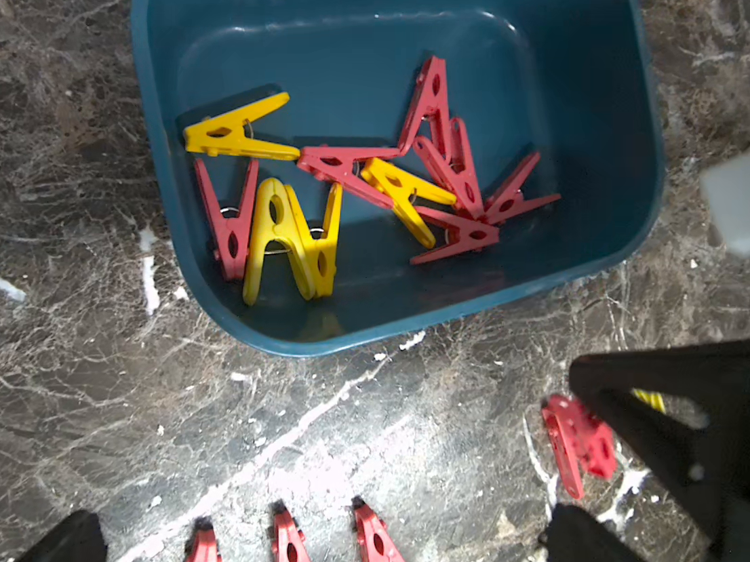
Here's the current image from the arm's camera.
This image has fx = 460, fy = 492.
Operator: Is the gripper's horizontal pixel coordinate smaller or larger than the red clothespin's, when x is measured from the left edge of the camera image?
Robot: smaller
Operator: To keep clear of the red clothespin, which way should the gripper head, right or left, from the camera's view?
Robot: left
